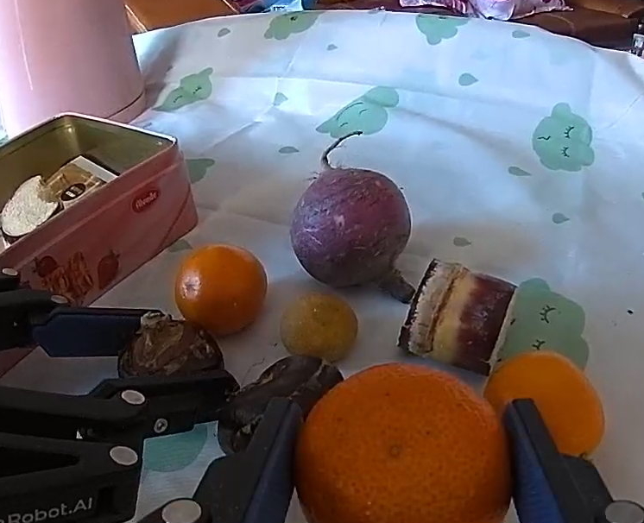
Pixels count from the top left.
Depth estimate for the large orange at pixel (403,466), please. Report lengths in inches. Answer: 3.6 inches
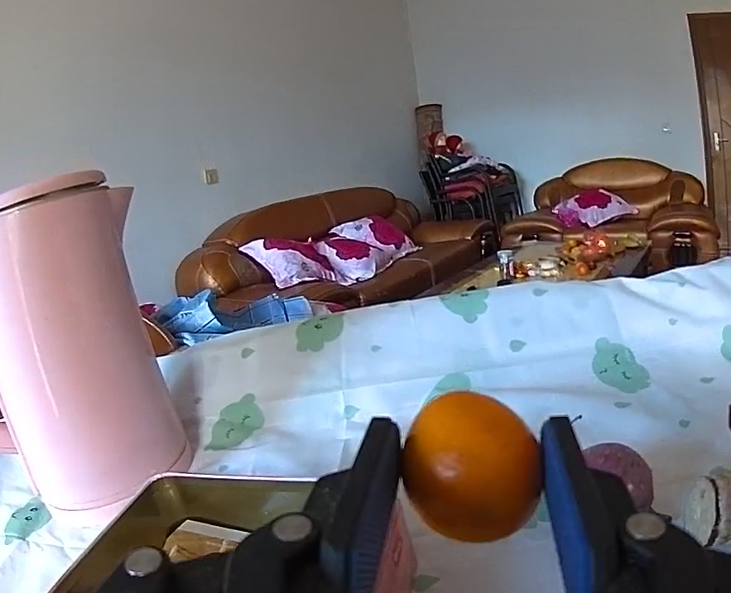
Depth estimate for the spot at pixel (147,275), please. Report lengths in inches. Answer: 100.9 inches
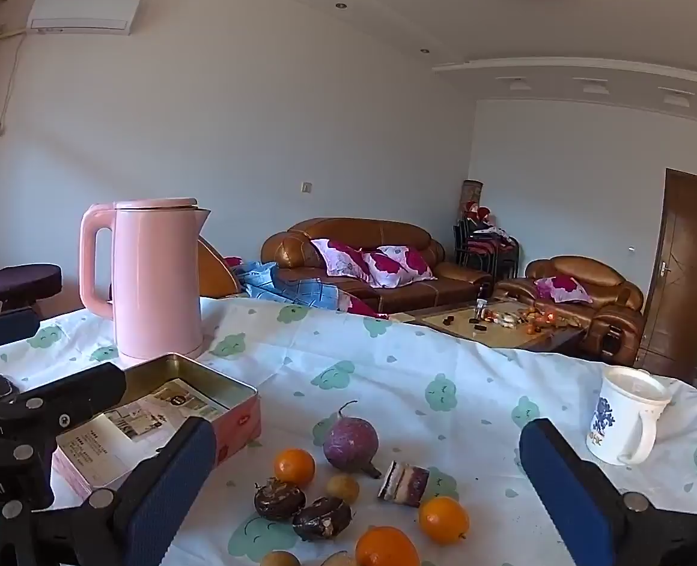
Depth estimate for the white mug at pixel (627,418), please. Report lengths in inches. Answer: 11.7 inches
